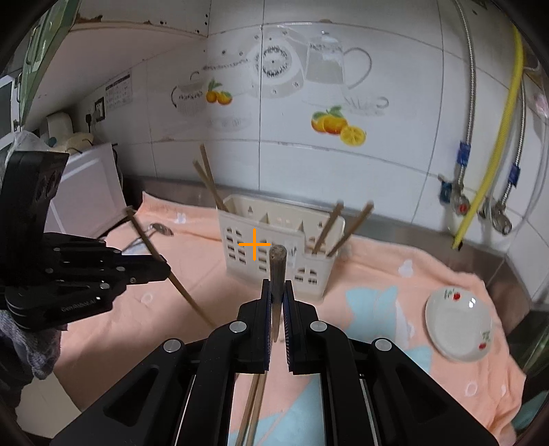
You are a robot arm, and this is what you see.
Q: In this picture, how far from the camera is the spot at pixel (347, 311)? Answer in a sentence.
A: The camera is 337 mm from the spot at pixel (347, 311).
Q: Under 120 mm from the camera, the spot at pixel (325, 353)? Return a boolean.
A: true
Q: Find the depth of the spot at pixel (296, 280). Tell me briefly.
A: 334 mm or so.
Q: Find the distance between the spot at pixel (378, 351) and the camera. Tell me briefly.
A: Maybe 57 mm.
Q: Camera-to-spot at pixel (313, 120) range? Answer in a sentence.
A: That's 333 mm.
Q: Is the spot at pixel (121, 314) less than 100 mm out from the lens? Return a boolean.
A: false
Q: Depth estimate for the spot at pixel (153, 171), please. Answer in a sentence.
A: Its depth is about 528 mm.
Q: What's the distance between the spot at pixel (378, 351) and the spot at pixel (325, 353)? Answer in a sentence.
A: It comes to 19 mm.
